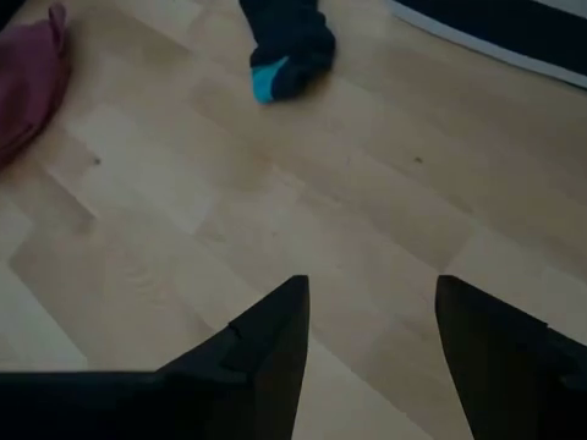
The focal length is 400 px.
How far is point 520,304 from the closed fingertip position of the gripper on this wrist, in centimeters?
17.5

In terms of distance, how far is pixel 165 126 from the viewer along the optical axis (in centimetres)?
36.8

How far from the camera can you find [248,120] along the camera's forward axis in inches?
13.31

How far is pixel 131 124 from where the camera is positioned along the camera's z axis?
1.254ft

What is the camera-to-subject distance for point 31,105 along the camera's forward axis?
16.16 inches

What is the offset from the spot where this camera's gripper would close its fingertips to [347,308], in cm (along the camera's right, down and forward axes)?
(1.5, 4.2, 16.2)

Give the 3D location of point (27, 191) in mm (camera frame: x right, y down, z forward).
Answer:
(-252, -27, 406)

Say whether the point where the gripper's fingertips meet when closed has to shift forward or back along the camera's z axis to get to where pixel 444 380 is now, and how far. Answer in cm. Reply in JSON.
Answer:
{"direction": "forward", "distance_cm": 12.9}

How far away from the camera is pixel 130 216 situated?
355mm

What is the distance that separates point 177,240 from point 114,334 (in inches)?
3.51

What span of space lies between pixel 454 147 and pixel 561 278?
11.1 cm

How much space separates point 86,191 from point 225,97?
154 mm

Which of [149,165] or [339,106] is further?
[149,165]

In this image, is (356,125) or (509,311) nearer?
(509,311)

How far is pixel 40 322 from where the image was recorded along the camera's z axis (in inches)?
14.13

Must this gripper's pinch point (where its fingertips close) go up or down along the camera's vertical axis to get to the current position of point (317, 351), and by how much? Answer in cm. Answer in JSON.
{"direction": "down", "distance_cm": 7.0}

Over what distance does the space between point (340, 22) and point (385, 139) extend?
119mm

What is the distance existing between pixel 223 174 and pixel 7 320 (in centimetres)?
23.2

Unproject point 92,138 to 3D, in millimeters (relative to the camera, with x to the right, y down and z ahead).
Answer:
(-188, -77, 395)

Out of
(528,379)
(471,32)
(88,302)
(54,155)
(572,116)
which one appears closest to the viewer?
(528,379)

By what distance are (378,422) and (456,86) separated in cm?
24.0

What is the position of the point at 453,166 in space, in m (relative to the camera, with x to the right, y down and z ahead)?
(0.112, -0.037, 0.268)

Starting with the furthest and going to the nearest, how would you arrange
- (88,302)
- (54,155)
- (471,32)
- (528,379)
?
(54,155)
(88,302)
(471,32)
(528,379)

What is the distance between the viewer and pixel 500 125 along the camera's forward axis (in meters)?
0.263

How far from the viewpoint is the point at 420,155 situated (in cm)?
27.8

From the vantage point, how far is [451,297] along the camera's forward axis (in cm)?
8.9

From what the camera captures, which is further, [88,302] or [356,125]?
[88,302]
